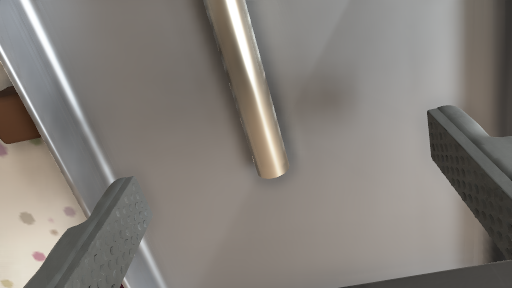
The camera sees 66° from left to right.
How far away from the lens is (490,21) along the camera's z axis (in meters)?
0.16

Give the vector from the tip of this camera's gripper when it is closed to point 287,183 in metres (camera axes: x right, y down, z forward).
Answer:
(0.008, 0.012, 0.053)

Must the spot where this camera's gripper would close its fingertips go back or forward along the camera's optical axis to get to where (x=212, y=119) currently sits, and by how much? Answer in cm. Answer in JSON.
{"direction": "forward", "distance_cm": 3.7}

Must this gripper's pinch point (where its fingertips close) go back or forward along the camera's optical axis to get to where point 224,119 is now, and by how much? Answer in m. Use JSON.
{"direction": "forward", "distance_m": 0.037}

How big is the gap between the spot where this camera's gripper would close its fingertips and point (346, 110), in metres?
0.05

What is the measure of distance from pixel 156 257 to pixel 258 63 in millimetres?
136

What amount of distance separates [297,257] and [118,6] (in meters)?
0.16

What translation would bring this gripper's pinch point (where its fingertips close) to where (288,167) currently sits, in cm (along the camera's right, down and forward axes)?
(0.7, 0.3, 3.6)

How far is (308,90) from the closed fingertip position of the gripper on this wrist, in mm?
46

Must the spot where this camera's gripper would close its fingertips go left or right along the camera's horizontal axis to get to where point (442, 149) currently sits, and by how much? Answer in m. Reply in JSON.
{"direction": "right", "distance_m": 0.052}

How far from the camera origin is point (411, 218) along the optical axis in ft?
0.69

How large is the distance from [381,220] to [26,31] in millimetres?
192

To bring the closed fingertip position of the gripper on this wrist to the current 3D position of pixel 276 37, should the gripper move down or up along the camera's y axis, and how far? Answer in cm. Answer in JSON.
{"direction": "up", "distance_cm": 5.4}

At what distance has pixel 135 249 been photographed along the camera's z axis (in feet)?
0.47

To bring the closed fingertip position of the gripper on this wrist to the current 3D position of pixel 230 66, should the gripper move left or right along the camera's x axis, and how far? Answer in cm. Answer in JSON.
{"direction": "left", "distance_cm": 1.9}

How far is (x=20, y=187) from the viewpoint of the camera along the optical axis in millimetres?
219

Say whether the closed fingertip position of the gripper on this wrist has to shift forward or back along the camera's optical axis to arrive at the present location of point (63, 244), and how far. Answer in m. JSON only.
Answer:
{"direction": "back", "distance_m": 0.030}

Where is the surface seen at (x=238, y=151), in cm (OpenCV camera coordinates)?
(-0.9, 0.4, 19.7)

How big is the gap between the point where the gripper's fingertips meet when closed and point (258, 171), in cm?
3.6

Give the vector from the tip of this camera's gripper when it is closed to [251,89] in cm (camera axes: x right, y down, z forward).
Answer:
(-1.1, -3.1, 1.3)
